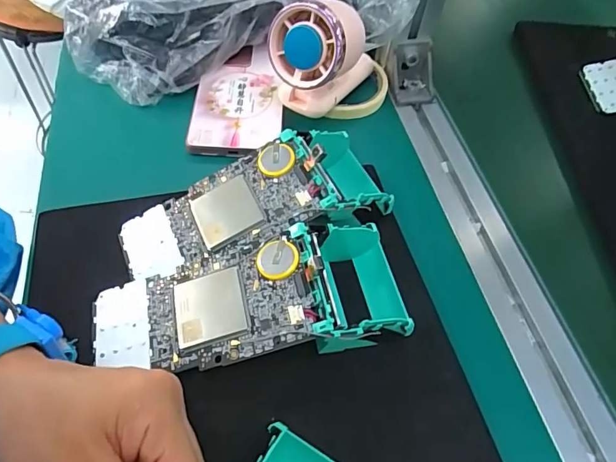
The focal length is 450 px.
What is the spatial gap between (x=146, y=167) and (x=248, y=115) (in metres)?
0.124

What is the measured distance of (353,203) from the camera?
0.282 metres

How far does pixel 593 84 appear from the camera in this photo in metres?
0.440

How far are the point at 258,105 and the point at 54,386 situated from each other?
27.3 cm

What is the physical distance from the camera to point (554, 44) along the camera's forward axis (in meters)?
0.486

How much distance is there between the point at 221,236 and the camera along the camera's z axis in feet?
0.913

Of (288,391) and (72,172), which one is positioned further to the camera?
(72,172)

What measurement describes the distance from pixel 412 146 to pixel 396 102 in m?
0.055

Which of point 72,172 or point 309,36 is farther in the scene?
point 72,172

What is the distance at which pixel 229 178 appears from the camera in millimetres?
300

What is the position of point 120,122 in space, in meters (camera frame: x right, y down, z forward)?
(-0.172, -0.100, 0.403)

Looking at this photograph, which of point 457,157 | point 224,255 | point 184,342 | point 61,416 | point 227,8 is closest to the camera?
point 61,416

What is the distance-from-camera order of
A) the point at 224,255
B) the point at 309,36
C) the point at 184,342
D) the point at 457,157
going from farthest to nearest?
the point at 457,157 > the point at 309,36 > the point at 224,255 > the point at 184,342

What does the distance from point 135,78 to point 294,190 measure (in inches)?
7.90

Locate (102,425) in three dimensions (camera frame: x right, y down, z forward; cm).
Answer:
(-8.2, 7.8, 17.5)

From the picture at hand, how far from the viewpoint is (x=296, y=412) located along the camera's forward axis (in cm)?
24.1

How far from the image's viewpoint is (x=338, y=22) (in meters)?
0.330

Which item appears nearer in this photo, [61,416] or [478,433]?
[61,416]

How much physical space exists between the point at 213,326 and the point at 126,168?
0.255m

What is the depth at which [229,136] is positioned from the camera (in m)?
0.363

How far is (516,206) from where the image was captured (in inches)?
18.19

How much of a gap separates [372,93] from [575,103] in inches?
7.68

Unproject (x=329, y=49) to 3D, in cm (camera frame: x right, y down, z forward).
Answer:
(1.5, -13.0, 32.5)
